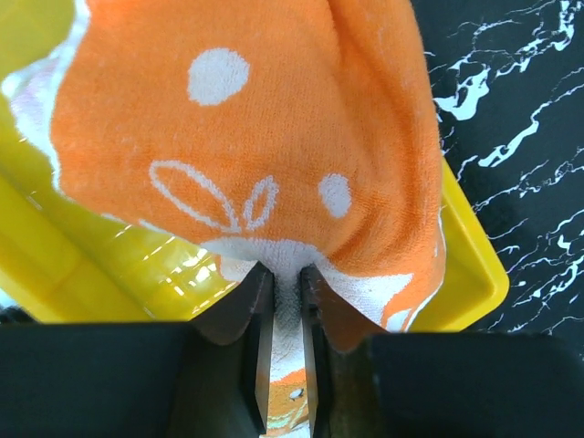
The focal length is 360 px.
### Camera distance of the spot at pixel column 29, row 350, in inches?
1.3 inches

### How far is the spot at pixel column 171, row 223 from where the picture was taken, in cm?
13.7 centimeters

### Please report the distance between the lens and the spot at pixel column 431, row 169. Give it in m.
0.143 meters

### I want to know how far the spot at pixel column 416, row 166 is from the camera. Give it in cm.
14.2 centimeters

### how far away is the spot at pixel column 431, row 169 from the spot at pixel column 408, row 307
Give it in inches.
2.4 inches

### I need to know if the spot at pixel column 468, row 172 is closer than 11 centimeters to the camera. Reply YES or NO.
NO

